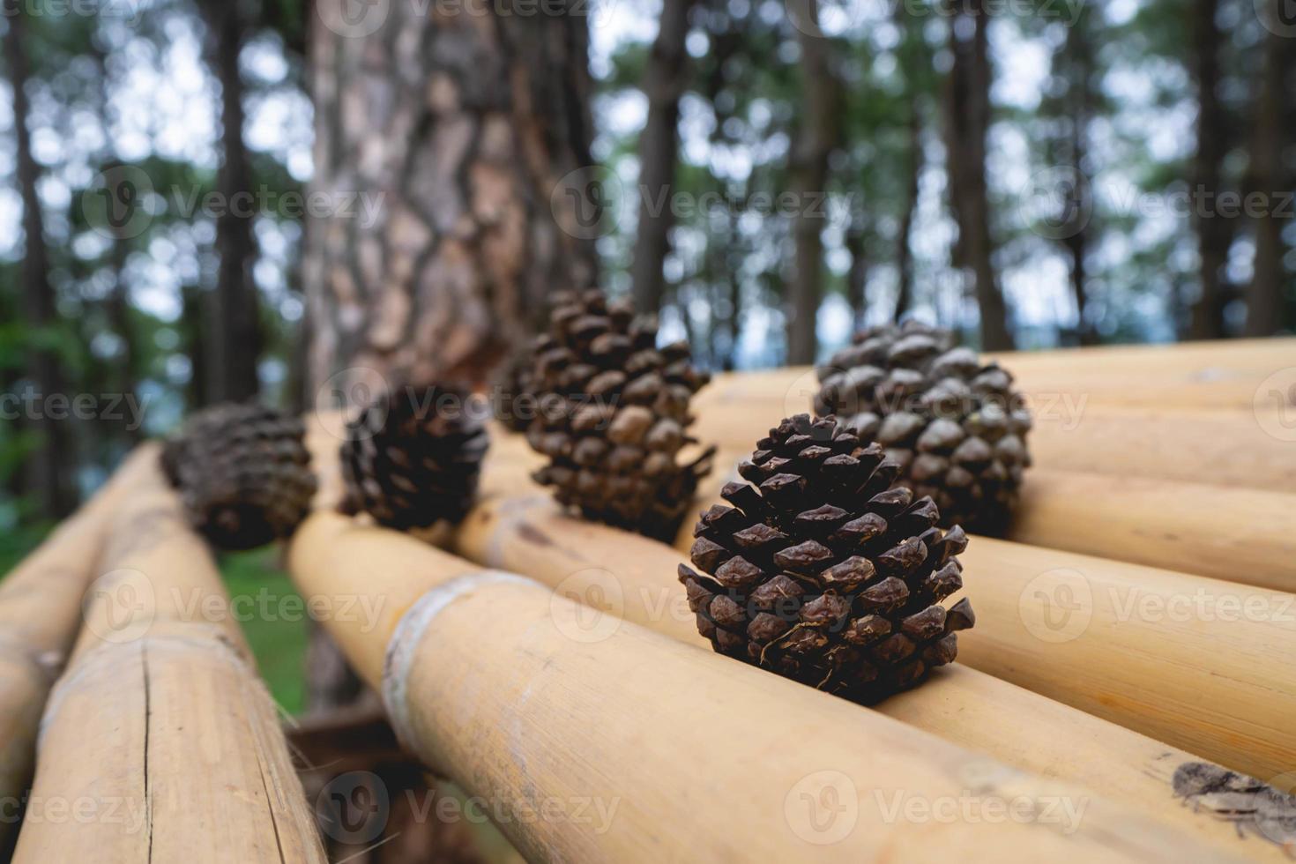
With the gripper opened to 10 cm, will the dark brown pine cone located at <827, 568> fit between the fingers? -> yep
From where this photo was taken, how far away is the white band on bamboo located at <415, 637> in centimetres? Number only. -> 24.8
